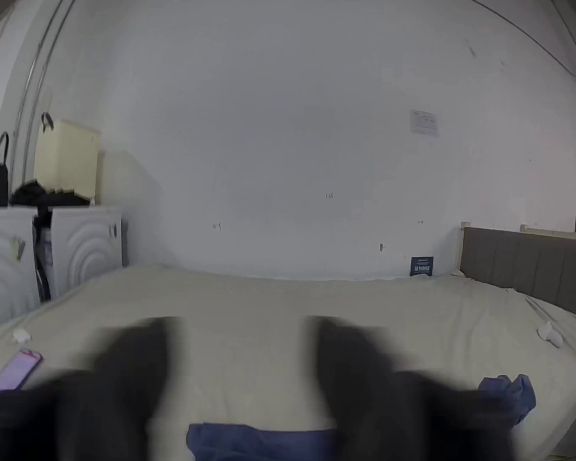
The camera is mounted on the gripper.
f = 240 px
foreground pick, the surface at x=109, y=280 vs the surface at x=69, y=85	the surface at x=109, y=280
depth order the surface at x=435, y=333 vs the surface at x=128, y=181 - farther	the surface at x=128, y=181
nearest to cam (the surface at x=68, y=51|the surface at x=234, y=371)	the surface at x=234, y=371
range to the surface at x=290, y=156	53.0 inches
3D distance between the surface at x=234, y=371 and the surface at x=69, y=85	96.1 inches
